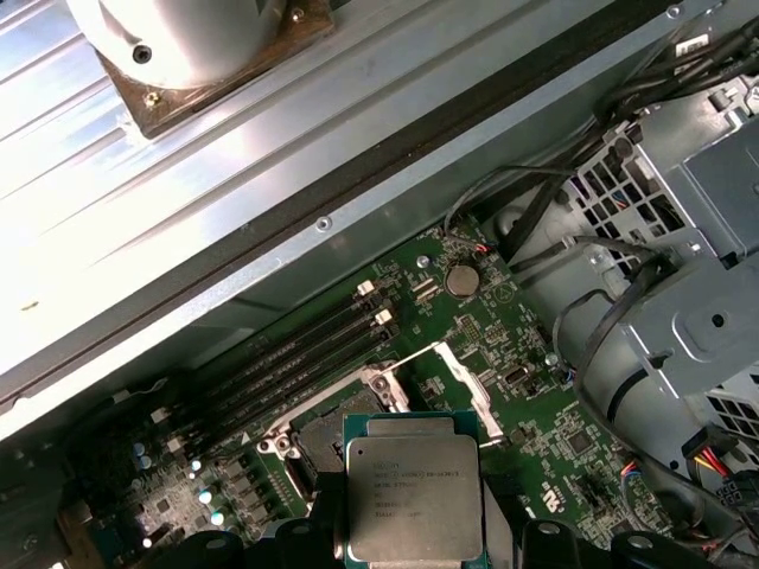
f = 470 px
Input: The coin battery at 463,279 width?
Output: 21 mm.
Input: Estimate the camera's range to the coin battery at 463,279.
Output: 295 mm.
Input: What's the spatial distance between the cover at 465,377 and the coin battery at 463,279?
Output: 62 mm.
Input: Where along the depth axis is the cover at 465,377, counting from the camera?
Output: 293 mm.
